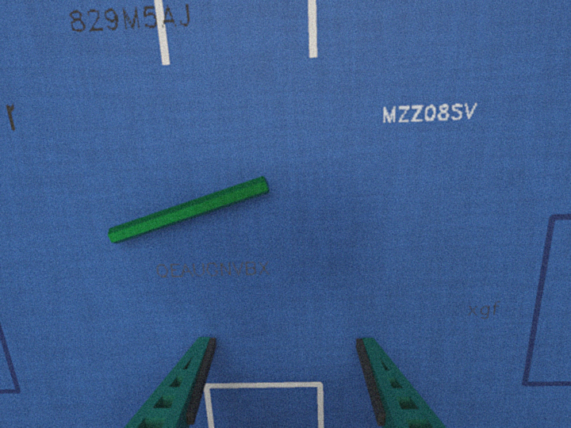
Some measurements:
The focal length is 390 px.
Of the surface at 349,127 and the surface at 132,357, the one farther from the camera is the surface at 132,357.
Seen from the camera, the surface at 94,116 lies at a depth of 12.2 cm.
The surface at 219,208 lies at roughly 12.5 cm from the camera.
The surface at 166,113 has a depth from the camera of 12.1 cm.
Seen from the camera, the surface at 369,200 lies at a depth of 12.7 cm.
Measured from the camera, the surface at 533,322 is 13.8 cm away.
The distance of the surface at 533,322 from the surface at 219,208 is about 11.8 cm.
